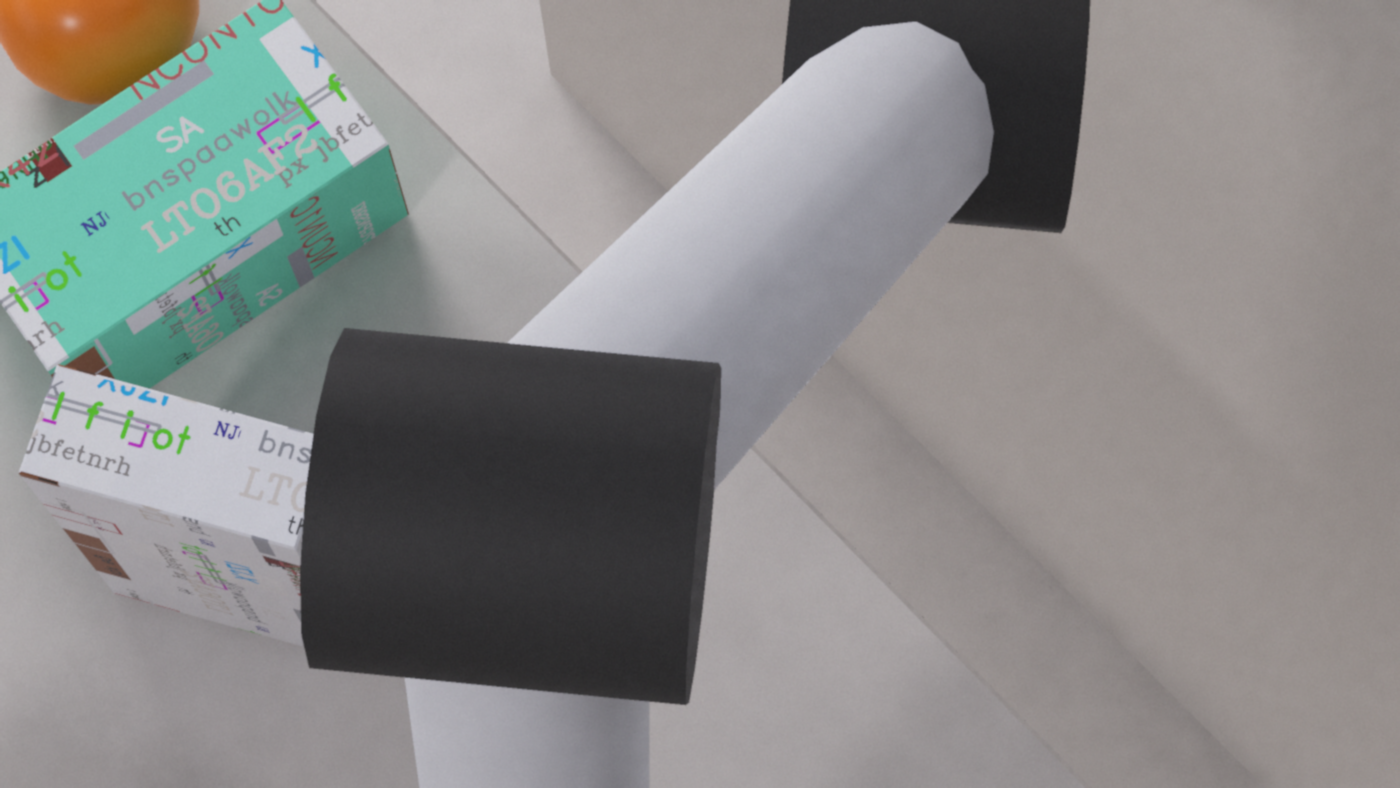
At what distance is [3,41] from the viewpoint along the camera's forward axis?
120.8 centimetres

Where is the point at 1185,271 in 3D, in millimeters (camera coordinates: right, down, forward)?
(204, -52, 1395)

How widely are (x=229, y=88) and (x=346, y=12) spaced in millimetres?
895

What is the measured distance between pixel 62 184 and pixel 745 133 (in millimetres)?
404

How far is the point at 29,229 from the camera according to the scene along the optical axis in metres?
1.155

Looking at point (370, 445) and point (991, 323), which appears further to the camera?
point (991, 323)

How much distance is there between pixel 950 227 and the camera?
161.3 cm

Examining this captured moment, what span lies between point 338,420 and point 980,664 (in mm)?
1278

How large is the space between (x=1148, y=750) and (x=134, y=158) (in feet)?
3.031

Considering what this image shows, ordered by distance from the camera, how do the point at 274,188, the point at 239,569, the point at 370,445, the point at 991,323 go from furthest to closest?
the point at 991,323
the point at 274,188
the point at 239,569
the point at 370,445

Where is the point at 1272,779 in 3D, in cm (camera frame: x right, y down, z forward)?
(32.4, 21.8, 187.8)

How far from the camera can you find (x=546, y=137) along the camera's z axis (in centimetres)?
202.7

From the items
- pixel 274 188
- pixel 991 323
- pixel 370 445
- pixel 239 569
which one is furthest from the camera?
pixel 991 323

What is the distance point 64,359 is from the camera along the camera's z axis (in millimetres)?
1142

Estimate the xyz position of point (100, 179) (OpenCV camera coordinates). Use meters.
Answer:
(-0.210, -0.075, 1.160)

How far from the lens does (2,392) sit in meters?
1.215

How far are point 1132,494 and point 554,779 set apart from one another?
3.178ft

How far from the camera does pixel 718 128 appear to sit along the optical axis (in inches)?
71.67

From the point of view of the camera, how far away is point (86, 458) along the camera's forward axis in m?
1.037

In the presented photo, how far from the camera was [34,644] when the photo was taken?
118.8 centimetres

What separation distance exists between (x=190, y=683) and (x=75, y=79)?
0.222 metres
